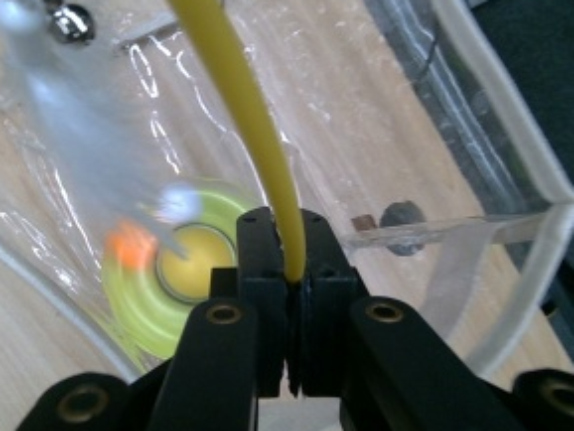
Query: I need to know: is the yellow-green disc at (151, 292) over 60cm from the camera?
(A) Yes (B) No
Result: B
Query: What depth would a depth sensor at the camera report for the white feather at (70, 102)?
(A) 15.5cm (B) 31.5cm
Result: B
Query: How far back from the lens is the surface at (2, 42)?
(A) 30.2cm (B) 20.5cm (C) 9.5cm (D) 13.9cm
Result: A
Query: Estimate how far from the lens the surface at (483, 20) is.
(A) 69.2cm (B) 18.4cm (C) 35.6cm (D) 134.2cm
Result: D
Query: What's the z-distance of the surface at (467, 0) from the camera?
(A) 128.6cm (B) 217.4cm
Result: A
Query: Which has more distance from the camera: the surface at (66, 68) or the surface at (281, 316)?
(A) the surface at (66, 68) (B) the surface at (281, 316)
Result: A
Query: Is it the surface at (517, 20) or the surface at (406, 247) that's farther from the camera?
(A) the surface at (406, 247) (B) the surface at (517, 20)
Result: B
